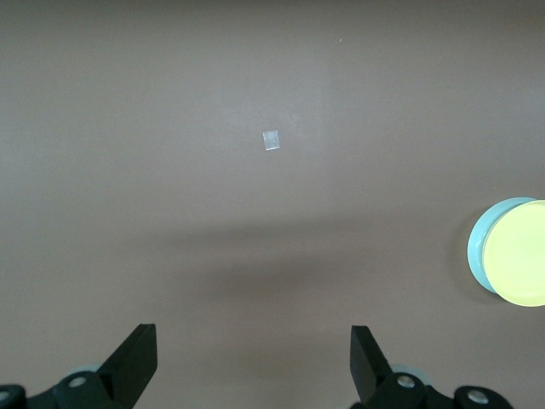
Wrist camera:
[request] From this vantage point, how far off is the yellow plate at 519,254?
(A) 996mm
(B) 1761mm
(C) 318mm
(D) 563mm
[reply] D
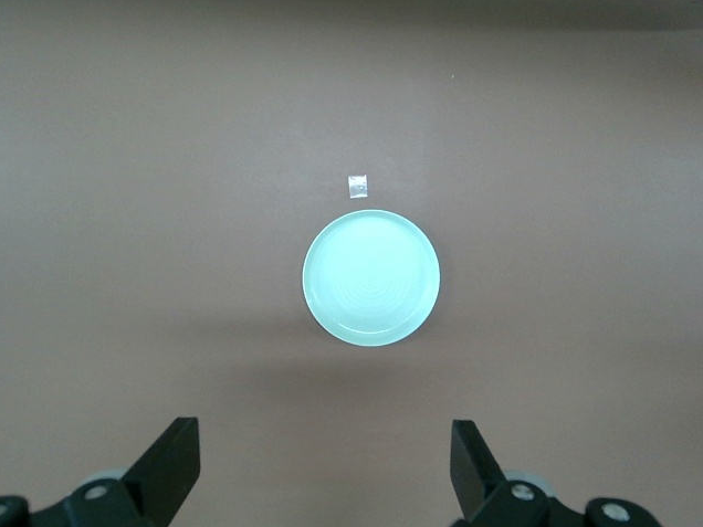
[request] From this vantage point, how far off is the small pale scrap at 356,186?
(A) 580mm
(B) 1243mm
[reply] A
